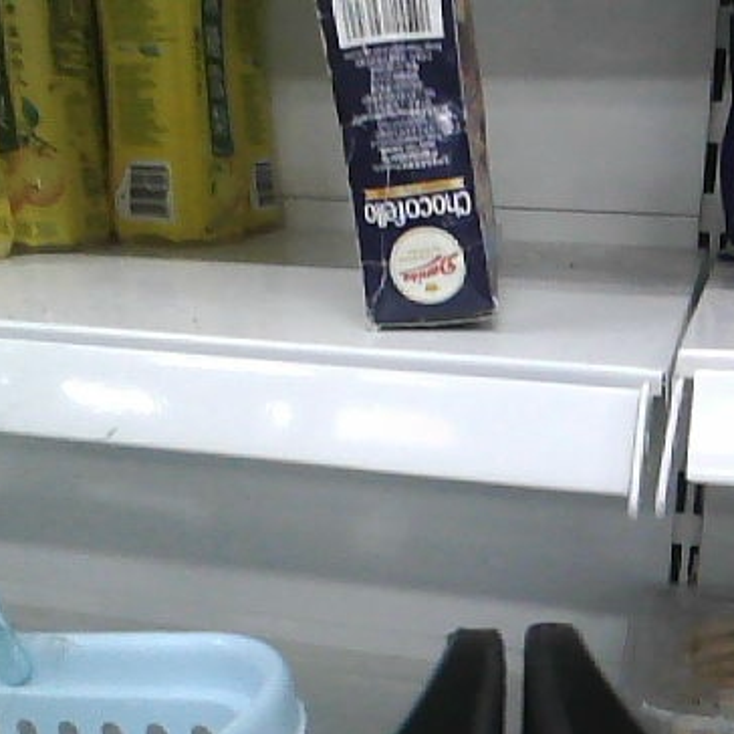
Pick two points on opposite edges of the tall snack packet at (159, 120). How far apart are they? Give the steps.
Physical span ≈ 6.2 cm
Edges: (109, 124), (232, 115)
Span in pixels = √((232 − 109)² + (124 − 115)²) = 123 px
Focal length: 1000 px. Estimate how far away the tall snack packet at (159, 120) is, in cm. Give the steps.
Depth = focal length × physical span / span in pixels = 1000 × 6.2 / 123 = 50.4 cm
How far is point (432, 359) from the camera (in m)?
0.285
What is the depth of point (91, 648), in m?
0.312
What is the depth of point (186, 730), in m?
0.294
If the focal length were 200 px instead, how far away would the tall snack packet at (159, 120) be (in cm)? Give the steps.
Depth = focal length × physical span / span in pixels = 200 × 6.2 / 123 = 10.1 cm
